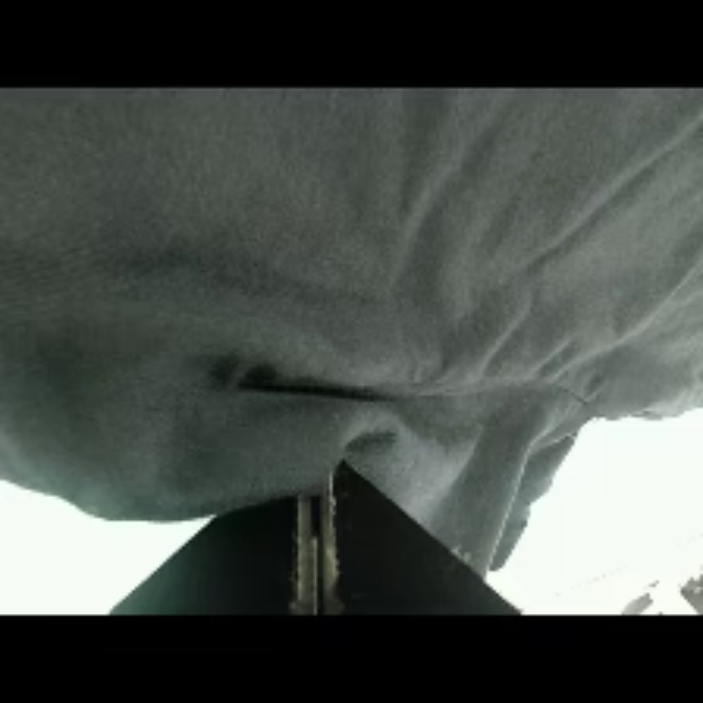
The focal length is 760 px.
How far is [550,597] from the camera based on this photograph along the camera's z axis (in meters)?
0.419
